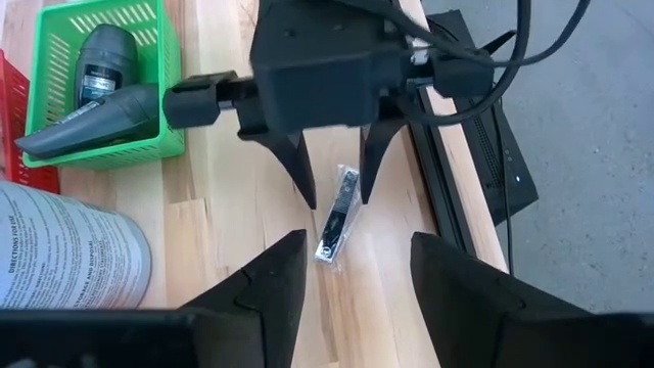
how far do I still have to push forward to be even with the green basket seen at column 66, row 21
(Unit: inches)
~9.4 in
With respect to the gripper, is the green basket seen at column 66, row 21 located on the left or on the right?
left
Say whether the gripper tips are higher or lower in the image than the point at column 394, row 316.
higher
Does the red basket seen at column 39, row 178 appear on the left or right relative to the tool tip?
left
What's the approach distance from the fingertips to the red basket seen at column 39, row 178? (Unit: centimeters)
~17.0 cm
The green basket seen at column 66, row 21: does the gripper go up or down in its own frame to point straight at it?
up
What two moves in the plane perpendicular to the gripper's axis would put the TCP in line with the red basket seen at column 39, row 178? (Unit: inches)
left 10.2 in; down 1.5 in
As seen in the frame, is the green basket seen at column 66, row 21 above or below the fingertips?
above
